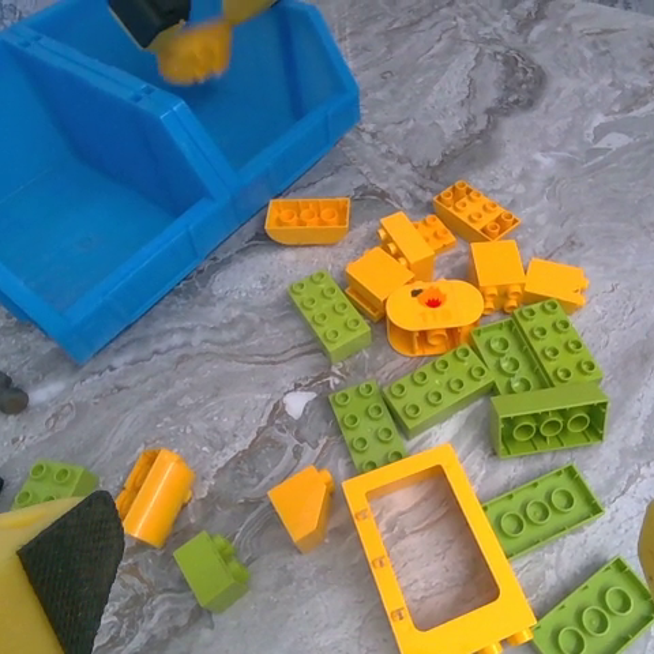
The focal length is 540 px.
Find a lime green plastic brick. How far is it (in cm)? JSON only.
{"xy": [540, 511], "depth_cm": 29.6}
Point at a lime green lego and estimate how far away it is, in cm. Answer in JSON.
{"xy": [213, 571], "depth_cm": 26.6}
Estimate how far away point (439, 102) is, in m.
0.520
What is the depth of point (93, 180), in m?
0.480
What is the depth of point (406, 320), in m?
0.342
